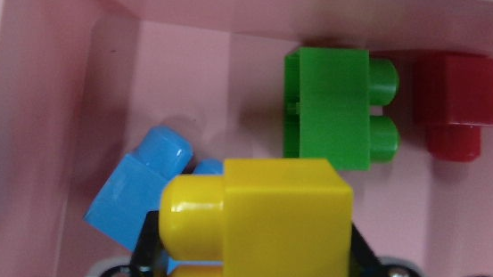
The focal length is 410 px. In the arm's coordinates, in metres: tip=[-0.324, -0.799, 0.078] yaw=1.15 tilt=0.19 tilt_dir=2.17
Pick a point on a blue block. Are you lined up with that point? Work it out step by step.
Blue block: pixel (131, 193)
Going straight down, the gripper lands at: (251, 227)
Offset right in the image ≈ -0.051 m
Offset up in the image ≈ 0.004 m
Image right, in the arm's axes = (cos(yaw), sin(yaw)) = (cos(1.15), sin(1.15)) = (0.408, 0.913)
Image up, in the arm's axes = (-sin(yaw), cos(yaw)) = (-0.913, 0.408)
Move = offset right × image right + offset up × image up = -0.051 × (0.408, 0.913) + 0.004 × (-0.913, 0.408) = (-0.024, -0.045) m
New position = tip + move = (-0.324, -0.799) + (-0.024, -0.045) = (-0.348, -0.844) m
Distance to move = √((-0.024)² + (-0.045)²) = 0.051 m
Lined up (within 0.02 m)? 0.051 ≥ 0.02, so no
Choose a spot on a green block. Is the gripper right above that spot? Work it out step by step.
Green block: pixel (333, 85)
Going straight down, the gripper lands at: (251, 227)
Offset right in the image ≈ 0.048 m
Offset up in the image ≈ 0.057 m
Image right, in the arm's axes = (cos(yaw), sin(yaw)) = (cos(1.15), sin(1.15)) = (0.408, 0.913)
Image up, in the arm's axes = (-sin(yaw), cos(yaw)) = (-0.913, 0.408)
Move = offset right × image right + offset up × image up = 0.048 × (0.408, 0.913) + 0.057 × (-0.913, 0.408) = (-0.032, 0.067) m
New position = tip + move = (-0.324, -0.799) + (-0.032, 0.067) = (-0.356, -0.732) m
Distance to move = √((-0.032)² + 0.067²) = 0.074 m
Lined up (within 0.02 m)? 0.074 ≥ 0.02, so no
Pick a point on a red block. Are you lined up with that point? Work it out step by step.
Red block: pixel (456, 100)
Going straight down, the gripper lands at: (251, 227)
Offset right in the image ≈ 0.118 m
Offset up in the image ≈ 0.049 m
Image right, in the arm's axes = (cos(yaw), sin(yaw)) = (cos(1.15), sin(1.15)) = (0.408, 0.913)
Image up, in the arm's axes = (-sin(yaw), cos(yaw)) = (-0.913, 0.408)
Move = offset right × image right + offset up × image up = 0.118 × (0.408, 0.913) + 0.049 × (-0.913, 0.408) = (0.003, 0.128) m
New position = tip + move = (-0.324, -0.799) + (0.003, 0.128) = (-0.321, -0.671) m
Distance to move = √(0.003² + 0.128²) = 0.128 m
Lined up (within 0.02 m)? 0.128 ≥ 0.02, so no
